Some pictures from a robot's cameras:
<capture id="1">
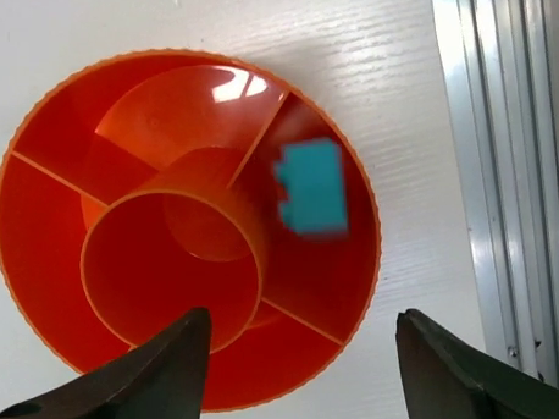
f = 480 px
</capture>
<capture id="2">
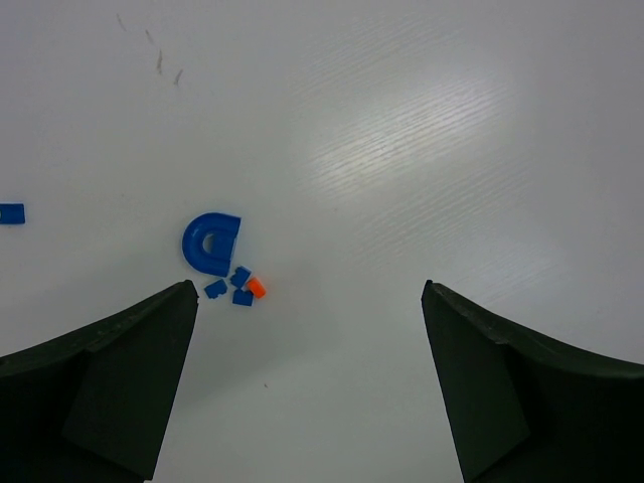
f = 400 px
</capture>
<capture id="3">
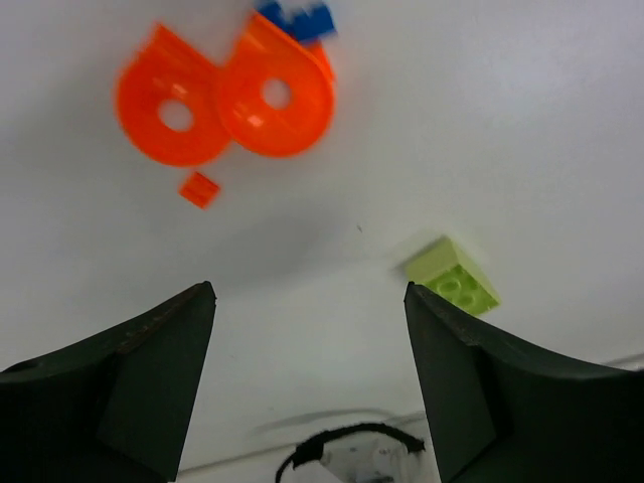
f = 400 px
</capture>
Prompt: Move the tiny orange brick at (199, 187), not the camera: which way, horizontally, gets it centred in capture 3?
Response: right

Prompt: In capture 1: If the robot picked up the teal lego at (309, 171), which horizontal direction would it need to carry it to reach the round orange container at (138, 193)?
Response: left

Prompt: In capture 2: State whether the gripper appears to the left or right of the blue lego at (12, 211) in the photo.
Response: right

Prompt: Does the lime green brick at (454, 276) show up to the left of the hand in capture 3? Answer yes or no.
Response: no

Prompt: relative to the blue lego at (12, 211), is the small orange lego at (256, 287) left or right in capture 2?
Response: right

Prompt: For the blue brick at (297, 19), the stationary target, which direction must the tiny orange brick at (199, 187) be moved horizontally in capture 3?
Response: right

